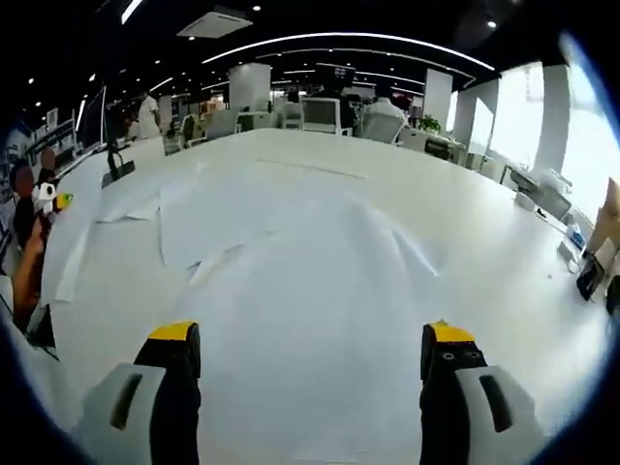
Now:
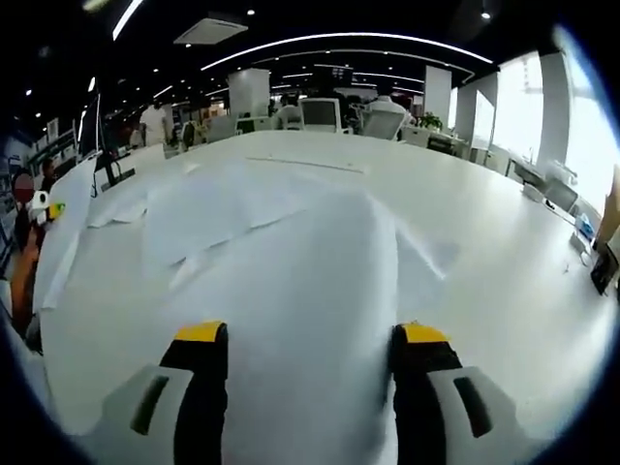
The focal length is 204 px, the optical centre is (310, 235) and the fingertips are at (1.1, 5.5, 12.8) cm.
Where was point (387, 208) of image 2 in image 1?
[387, 215]
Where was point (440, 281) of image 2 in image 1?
[433, 286]
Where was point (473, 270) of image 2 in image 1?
[464, 276]
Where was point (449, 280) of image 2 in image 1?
[441, 286]
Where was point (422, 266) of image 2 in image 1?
[420, 271]
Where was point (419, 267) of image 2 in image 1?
[417, 272]
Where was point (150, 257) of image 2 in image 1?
[167, 255]
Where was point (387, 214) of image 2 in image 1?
[387, 221]
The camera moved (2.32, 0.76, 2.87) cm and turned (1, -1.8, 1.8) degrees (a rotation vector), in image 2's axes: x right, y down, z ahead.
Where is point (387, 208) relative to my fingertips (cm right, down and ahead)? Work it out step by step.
In image 1: (387, 215)
Lens distortion: small
Without the rotation = (387, 215) rotated by (-1, 1.8, -1.8) degrees = (394, 216)
Parallax in y = 216 - 208 = 8 px, too small to triangulate
Depth: about 25.2 cm
Right of the camera: about 10.0 cm
Down from the camera: about -3.5 cm
From the fingertips = (right, down, depth) - fingertips = (10.0, -3.5, 25.2) - (1.1, 5.5, 12.8) = (8.9, -9.0, 12.4) cm
Between the fingers? no
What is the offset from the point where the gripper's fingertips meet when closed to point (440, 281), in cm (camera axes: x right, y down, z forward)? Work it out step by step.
In image 1: (433, 286)
Lens distortion: too large to triangulate
Depth: about 14.7 cm
Right of the camera: about 11.2 cm
Down from the camera: about 4.0 cm
From the fingertips = (right, down, depth) - fingertips = (11.2, 4.0, 14.7) - (1.1, 5.5, 12.8) = (10.1, -1.5, 1.9) cm
Between the fingers? no
